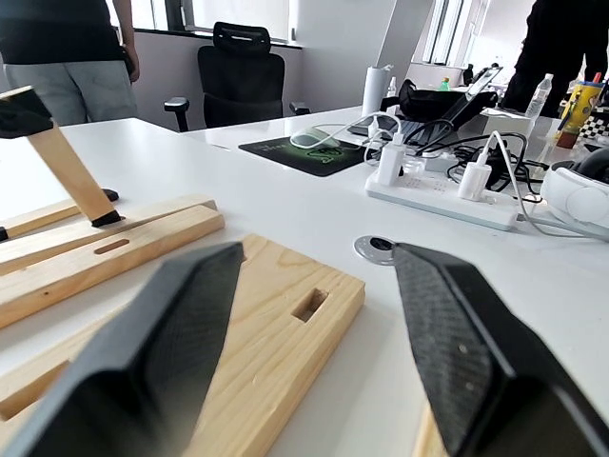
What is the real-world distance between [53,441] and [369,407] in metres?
0.17

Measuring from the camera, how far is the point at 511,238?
39.1cm

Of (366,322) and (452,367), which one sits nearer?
(452,367)

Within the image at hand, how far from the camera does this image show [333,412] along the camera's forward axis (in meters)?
0.17

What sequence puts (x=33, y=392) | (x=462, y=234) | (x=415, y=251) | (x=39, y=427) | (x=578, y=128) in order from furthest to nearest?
1. (x=578, y=128)
2. (x=462, y=234)
3. (x=33, y=392)
4. (x=415, y=251)
5. (x=39, y=427)

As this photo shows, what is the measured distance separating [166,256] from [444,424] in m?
0.28

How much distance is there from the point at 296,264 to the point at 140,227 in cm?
17.1

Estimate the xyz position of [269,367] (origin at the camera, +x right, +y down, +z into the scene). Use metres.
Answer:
(-0.024, 0.074, 0.170)

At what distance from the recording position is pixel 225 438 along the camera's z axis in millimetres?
136

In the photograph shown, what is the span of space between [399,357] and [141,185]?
0.41 m

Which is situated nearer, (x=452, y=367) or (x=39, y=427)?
(x=39, y=427)

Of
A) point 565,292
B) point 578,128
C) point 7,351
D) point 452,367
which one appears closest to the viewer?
point 452,367

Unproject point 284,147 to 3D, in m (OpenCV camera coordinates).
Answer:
(-0.061, -0.225, 0.689)

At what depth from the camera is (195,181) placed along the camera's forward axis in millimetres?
457

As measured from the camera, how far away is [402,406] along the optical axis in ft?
0.59

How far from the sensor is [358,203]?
1.458 ft

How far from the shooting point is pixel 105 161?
19.09 inches

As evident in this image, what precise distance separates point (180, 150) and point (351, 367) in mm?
537

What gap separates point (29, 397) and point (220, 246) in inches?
6.10

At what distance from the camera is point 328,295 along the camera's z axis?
22.5cm

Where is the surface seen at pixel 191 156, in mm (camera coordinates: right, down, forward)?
(-226, -161, 550)

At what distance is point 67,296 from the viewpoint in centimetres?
23.0
